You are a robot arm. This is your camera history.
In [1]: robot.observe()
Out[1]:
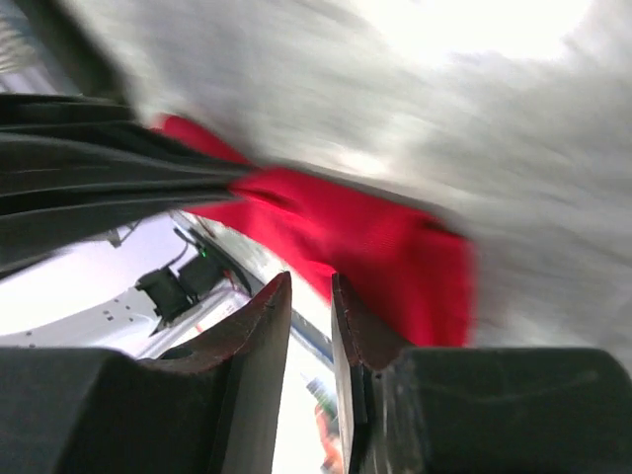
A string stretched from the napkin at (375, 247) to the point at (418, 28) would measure 66 millimeters.
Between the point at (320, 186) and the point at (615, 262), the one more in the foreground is the point at (615, 262).
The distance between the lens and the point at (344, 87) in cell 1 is 101 millimeters.
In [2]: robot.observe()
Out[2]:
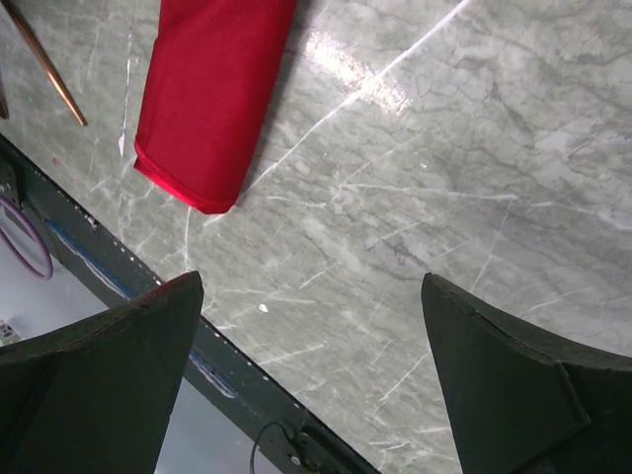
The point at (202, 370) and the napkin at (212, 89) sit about 304 millimeters from each other.
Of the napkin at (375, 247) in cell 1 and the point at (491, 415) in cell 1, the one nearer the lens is the point at (491, 415) in cell 1.
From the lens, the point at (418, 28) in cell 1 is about 72 millimeters away.
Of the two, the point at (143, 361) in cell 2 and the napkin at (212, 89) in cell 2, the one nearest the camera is the point at (143, 361) in cell 2.
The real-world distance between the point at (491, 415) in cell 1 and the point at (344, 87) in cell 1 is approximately 88 millimeters.
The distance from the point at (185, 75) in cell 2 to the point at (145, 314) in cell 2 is 165 millimeters.
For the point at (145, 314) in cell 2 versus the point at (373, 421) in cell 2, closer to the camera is the point at (145, 314) in cell 2.
